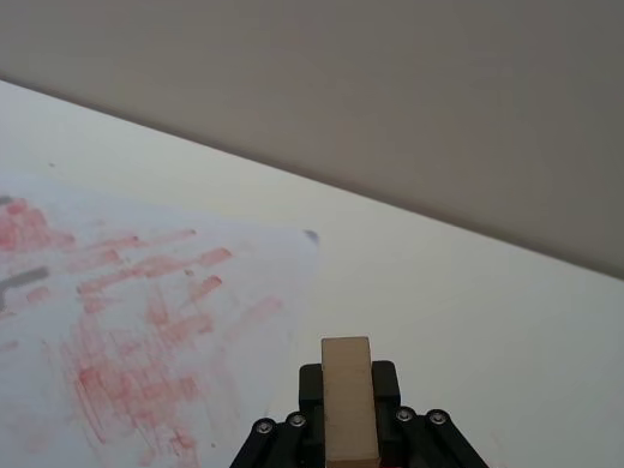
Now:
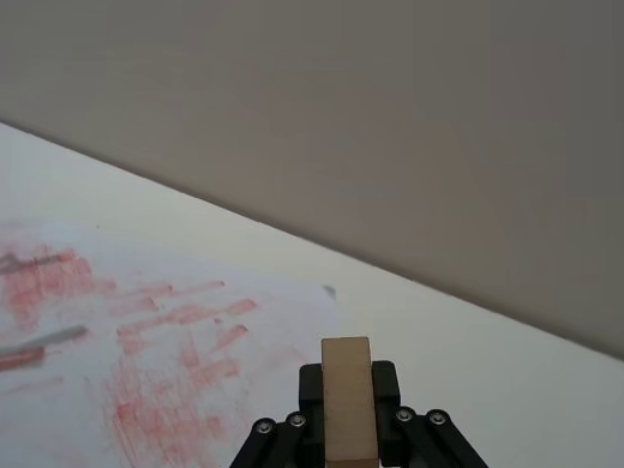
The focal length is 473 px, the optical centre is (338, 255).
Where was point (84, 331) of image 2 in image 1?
[40, 290]
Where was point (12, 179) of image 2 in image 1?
out of view
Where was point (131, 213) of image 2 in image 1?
[89, 157]
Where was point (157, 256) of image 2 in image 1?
[120, 204]
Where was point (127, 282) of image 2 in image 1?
[87, 234]
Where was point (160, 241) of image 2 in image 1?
[122, 188]
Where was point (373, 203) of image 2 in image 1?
[358, 138]
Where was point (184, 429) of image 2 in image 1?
[154, 392]
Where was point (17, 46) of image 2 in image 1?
out of view
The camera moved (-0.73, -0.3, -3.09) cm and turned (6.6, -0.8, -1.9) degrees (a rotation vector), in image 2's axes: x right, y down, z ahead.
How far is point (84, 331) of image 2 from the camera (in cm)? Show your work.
Match in image 1: (40, 290)
Lens distortion: small
With the camera's turn undone = (40, 290) rotated by (-6.6, 0.8, 1.9) degrees = (43, 335)
Shift in x = 43 − 84 = -41 px
Pixels from centre = 43 − 338 = -295 px
Depth = (focal length × move right − pixels from centre × move ahead) ÷ shift = (473 × (-0.73) − (-295) × (-3.09)) ÷ (-41) = (-345.29 − 911.55) ÷ (-41) = -1256.84 ÷ (-41) = 30.7 cm
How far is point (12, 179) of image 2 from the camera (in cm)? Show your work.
Match in image 1: out of view, so can't triangulate
Depth by eye ≈ 40.4 cm
